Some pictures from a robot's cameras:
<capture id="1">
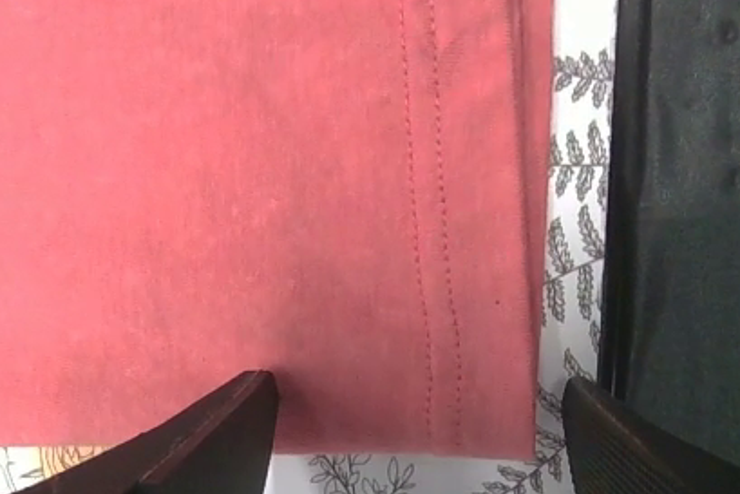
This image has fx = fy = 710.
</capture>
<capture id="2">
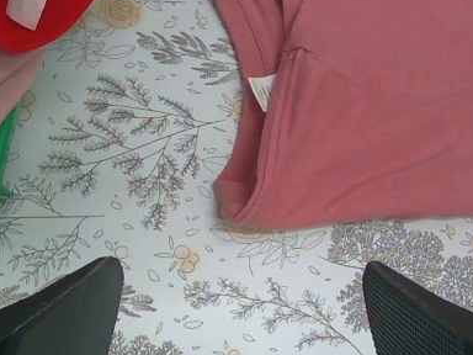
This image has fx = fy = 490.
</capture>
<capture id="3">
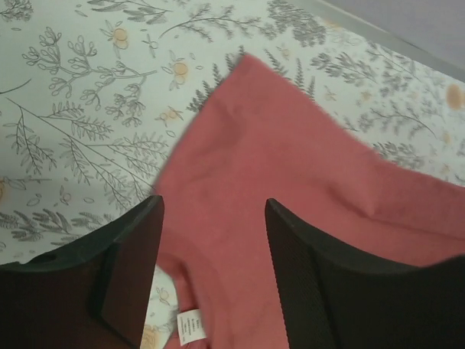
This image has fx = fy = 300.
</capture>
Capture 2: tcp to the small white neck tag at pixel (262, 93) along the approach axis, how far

0.187 m

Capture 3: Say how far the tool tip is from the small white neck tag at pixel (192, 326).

0.183 m

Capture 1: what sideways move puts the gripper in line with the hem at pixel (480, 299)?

0.013 m to the right

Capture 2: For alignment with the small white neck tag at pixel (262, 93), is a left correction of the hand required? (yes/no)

No

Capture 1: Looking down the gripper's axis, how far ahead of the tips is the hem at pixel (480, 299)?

0.010 m

